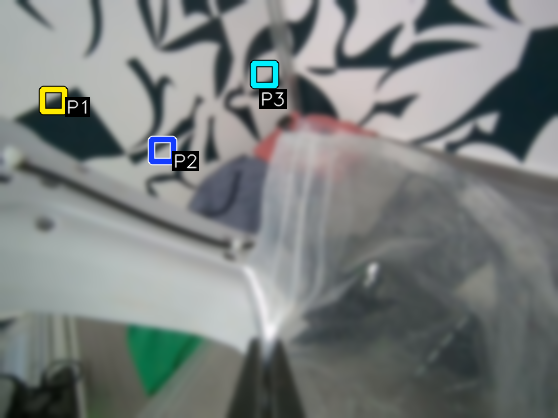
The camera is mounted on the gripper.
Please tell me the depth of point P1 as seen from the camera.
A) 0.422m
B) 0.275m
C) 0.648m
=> A) 0.422m
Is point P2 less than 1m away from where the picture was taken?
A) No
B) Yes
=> B) Yes
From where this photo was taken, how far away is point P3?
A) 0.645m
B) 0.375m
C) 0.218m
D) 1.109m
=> A) 0.645m
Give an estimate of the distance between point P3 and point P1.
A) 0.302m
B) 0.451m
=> B) 0.451m
